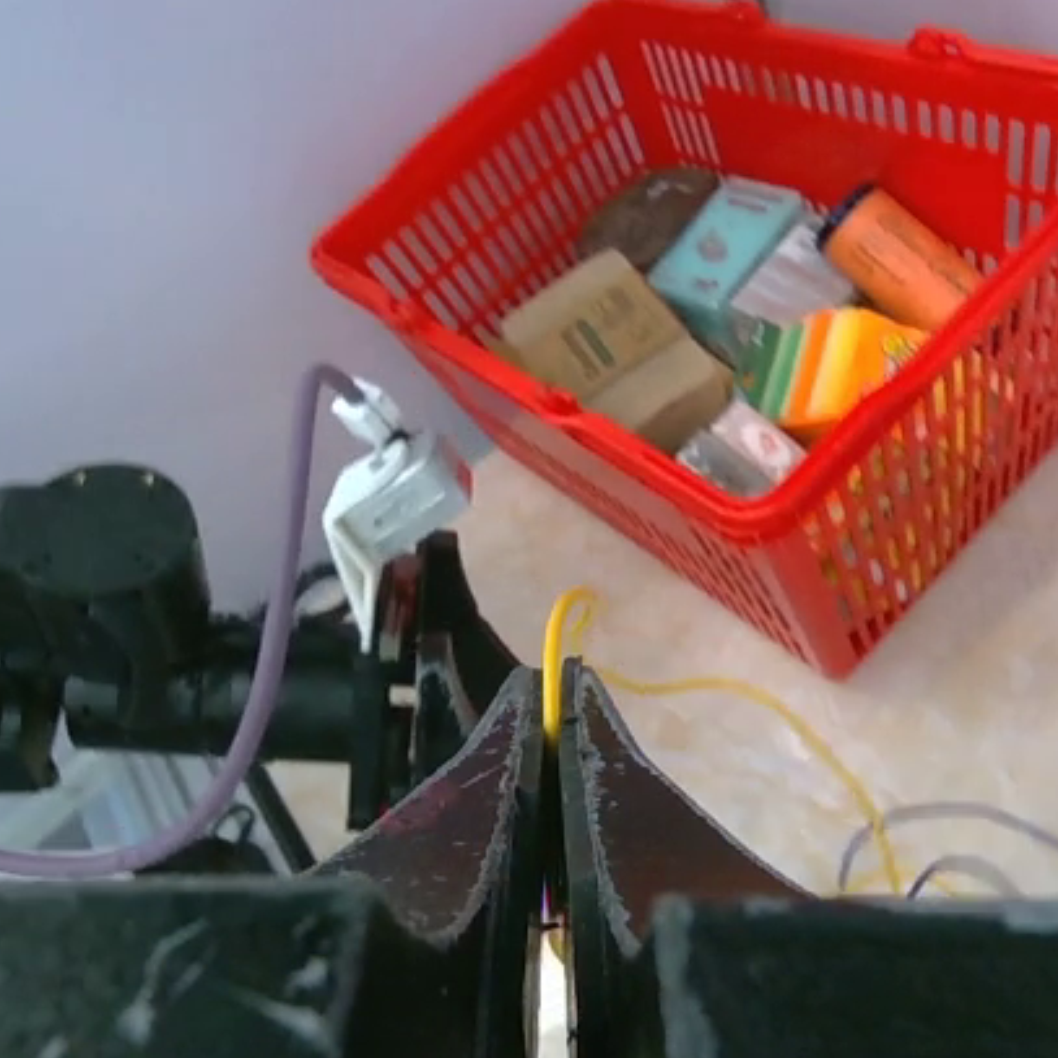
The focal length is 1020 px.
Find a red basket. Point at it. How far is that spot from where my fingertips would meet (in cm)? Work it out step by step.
Where the fingertips would meet: pixel (556, 685), depth ≈ 14.9 cm
Red basket: pixel (1012, 149), depth ≈ 57.7 cm
Ahead = object depth − fingertip depth = 57.7 − 14.9 = 42.8 cm
Right of the fingertips ≈ 24.9 cm
Down from the fingertips ≈ -24.7 cm
Total distance = √(ahead² + right² + down²) = √(42.8² + 24.9² + (-24.7)²) = 55.3 cm
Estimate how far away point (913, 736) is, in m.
0.605
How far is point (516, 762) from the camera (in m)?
0.104
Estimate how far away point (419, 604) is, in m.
0.416
